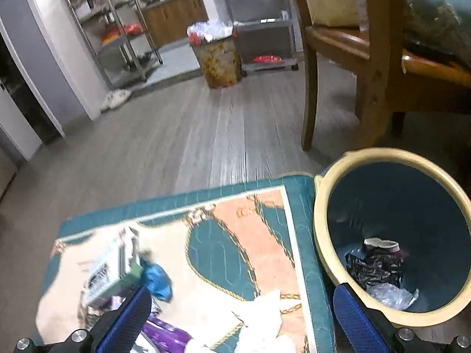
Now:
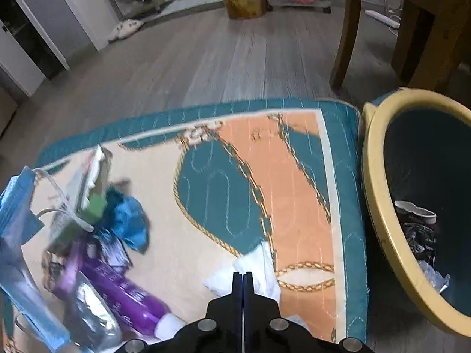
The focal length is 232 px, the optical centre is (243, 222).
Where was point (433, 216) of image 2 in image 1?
[395, 245]
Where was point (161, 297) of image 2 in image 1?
[185, 329]
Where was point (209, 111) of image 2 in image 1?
[204, 195]
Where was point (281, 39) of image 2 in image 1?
[257, 106]
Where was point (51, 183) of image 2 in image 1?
[79, 251]
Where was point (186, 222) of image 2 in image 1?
[198, 278]
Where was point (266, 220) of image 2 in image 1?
[252, 271]
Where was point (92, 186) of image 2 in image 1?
[130, 257]
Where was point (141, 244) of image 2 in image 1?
[167, 295]
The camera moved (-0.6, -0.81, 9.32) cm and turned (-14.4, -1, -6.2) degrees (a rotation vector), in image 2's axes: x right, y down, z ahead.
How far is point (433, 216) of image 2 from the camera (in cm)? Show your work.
Match in image 1: (395, 245)
Lens distortion: too large to triangulate
Depth ≈ 27.6 cm
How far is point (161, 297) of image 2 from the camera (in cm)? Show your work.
Match in image 1: (185, 329)
Lens distortion: too large to triangulate
Depth ≈ 17.7 cm
